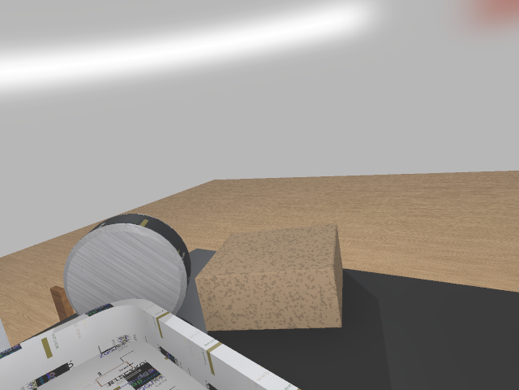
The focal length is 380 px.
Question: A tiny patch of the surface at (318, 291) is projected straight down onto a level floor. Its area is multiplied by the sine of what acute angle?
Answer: 0 deg

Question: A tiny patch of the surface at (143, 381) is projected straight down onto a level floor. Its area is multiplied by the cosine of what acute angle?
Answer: 0 deg

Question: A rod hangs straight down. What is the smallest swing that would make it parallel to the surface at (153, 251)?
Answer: 0 deg

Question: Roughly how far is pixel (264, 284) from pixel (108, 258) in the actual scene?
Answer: 10.8cm

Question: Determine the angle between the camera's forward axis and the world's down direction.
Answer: 77 deg

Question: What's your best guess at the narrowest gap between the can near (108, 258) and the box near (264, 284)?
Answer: 1.1cm

